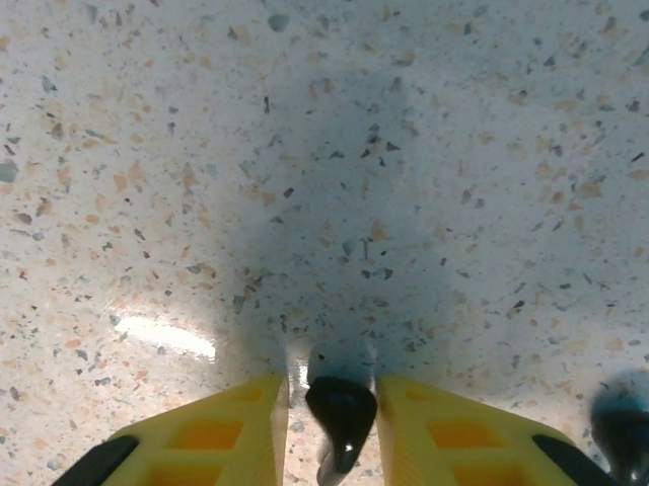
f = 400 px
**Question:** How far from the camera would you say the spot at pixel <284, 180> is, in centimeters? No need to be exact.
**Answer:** 8

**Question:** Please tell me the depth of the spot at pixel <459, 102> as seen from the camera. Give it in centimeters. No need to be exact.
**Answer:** 8

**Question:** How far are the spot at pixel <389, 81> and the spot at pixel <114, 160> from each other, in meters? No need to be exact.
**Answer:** 0.06

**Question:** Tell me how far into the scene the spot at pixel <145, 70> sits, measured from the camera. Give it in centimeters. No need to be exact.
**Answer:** 8

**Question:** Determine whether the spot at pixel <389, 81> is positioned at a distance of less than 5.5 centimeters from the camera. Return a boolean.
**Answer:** False

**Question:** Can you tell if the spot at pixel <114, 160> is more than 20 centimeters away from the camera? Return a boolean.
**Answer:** False

